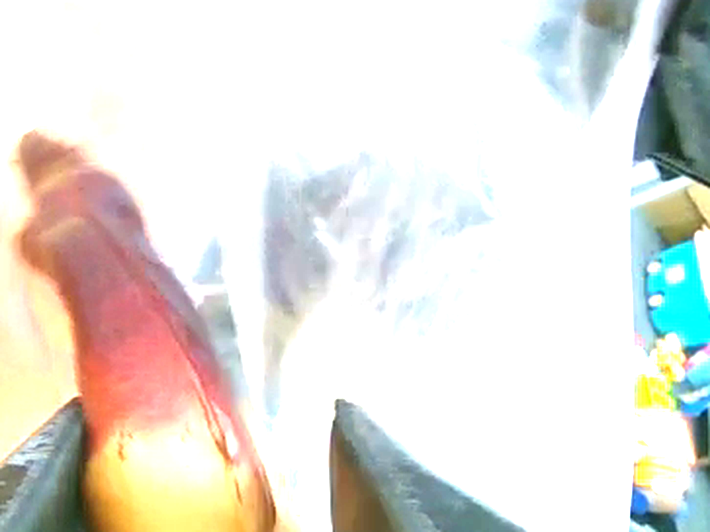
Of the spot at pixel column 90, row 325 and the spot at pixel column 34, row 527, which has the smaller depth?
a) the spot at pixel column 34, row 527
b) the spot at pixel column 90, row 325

a)

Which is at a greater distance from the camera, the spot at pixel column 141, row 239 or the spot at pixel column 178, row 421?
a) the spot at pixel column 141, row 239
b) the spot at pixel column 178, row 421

a)

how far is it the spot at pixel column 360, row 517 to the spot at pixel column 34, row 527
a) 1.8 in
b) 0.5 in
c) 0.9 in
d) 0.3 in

a)

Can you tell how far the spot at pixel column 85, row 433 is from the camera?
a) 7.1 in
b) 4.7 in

b)

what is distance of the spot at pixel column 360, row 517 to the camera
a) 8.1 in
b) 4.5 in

b)

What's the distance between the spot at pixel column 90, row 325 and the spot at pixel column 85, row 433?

0.7 in.

